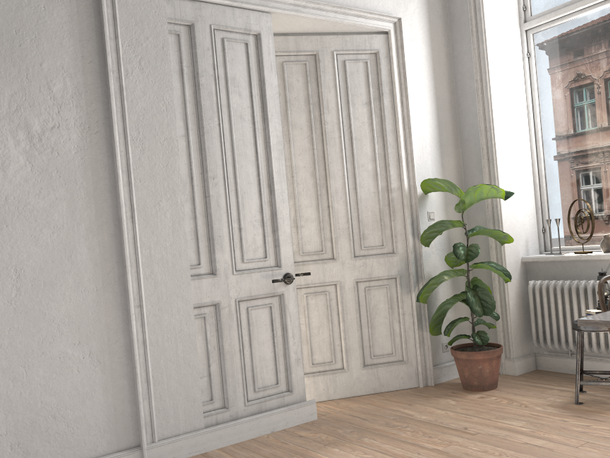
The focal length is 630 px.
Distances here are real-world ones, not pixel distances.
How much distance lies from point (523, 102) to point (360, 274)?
2.06 meters

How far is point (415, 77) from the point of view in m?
5.09

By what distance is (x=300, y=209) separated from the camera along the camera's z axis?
188 inches

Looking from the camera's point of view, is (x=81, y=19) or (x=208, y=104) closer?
(x=81, y=19)

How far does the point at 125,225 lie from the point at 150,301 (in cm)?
47

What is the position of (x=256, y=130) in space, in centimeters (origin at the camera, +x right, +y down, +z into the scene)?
(-33, -66, 423)

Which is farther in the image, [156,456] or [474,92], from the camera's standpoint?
[474,92]

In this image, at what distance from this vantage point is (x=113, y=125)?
11.8 ft

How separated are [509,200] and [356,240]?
1.34 m

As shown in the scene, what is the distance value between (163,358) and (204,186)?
1095 millimetres

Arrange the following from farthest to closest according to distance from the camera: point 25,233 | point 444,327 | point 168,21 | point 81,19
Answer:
1. point 444,327
2. point 168,21
3. point 81,19
4. point 25,233

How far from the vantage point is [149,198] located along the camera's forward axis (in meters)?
3.74

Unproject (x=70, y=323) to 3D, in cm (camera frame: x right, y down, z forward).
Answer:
(-128, 52, 343)

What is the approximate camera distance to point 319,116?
4844mm

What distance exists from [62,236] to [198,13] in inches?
65.7

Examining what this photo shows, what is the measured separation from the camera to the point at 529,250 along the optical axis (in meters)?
5.22

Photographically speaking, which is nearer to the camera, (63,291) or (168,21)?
(63,291)

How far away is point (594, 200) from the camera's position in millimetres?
4922

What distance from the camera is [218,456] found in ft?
12.1

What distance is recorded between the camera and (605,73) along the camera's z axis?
480cm

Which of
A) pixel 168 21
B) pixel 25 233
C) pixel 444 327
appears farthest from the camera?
pixel 444 327

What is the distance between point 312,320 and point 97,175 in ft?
6.52

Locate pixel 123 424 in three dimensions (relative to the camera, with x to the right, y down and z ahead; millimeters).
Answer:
(-1037, 1114, 3548)
